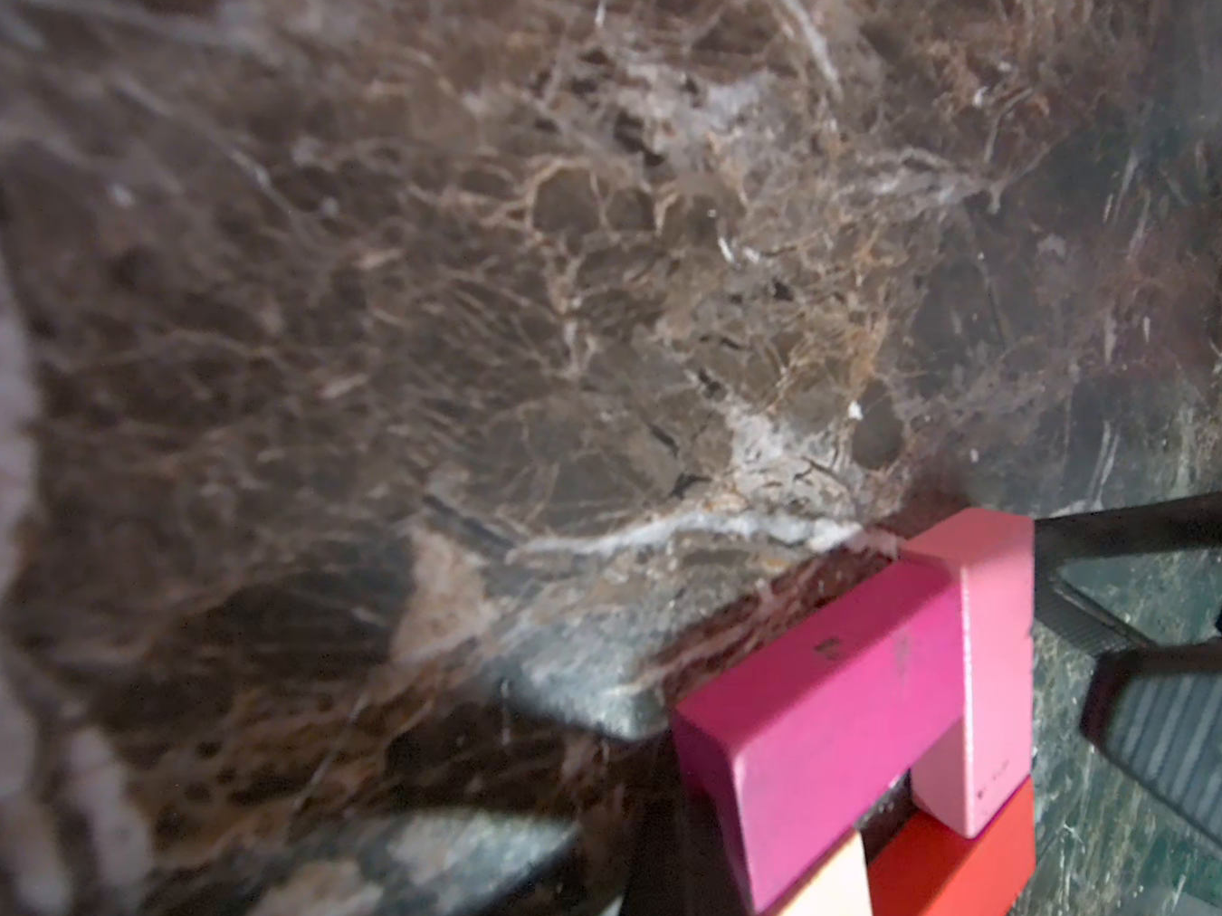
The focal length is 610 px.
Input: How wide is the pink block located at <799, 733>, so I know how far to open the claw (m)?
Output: 0.03 m.
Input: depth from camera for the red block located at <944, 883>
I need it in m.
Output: 0.13 m.
